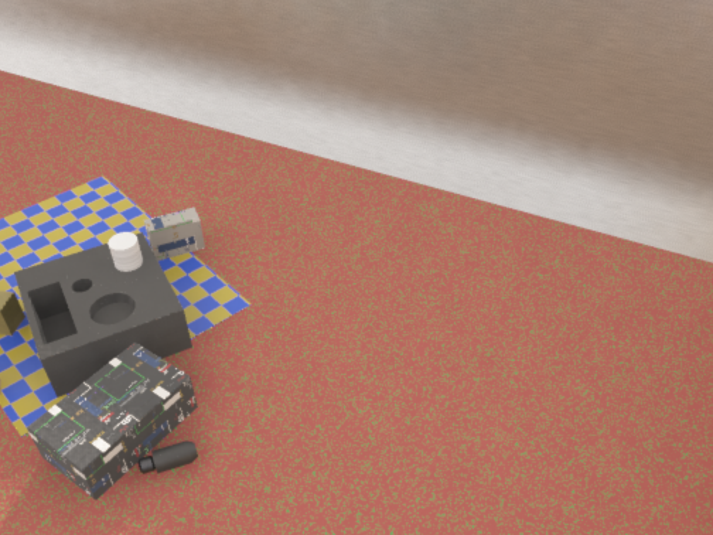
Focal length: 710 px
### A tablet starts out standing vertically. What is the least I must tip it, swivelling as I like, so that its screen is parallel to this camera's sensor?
41 degrees

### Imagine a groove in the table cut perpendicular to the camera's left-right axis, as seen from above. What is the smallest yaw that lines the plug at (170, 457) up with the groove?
68 degrees

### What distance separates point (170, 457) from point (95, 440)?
3 inches

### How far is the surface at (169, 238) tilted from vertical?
0 degrees

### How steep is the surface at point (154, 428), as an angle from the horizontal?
90 degrees

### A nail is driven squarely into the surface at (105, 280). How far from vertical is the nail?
0 degrees

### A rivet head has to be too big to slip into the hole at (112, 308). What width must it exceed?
2 inches

